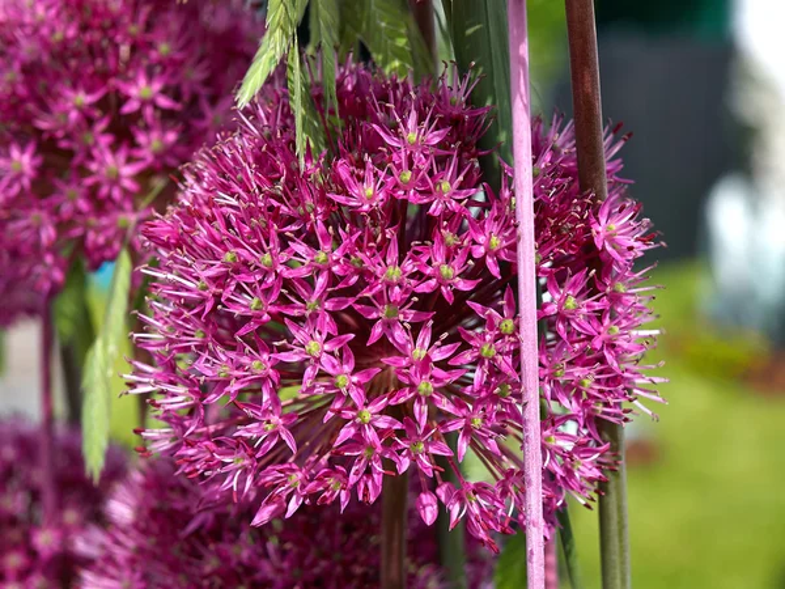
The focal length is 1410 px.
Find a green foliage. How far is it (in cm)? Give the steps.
Position in the image: (104, 367)
Opposite edges: (88, 471), (124, 249)
Size in the image = sqrt((124 - 88)^2 + (471 - 249)^2) = 225 px
Physical size: about 5.4 cm
Depth = focal length * physical size / size in the image = 1410 * 5.4 / 225 = 33.8 cm
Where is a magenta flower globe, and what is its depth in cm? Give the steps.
Position in the image: (387, 310)
Opposite edges: (152, 303), (646, 318)
Size in the image = sqrt((646 - 152)^2 + (318 - 303)^2) = 494 px
Physical size: about 10.1 cm
Depth = focal length * physical size / size in the image = 1410 * 10.1 / 494 = 28.8 cm
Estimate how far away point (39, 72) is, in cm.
36.0
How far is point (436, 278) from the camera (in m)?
0.279
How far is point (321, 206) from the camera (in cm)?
28.5
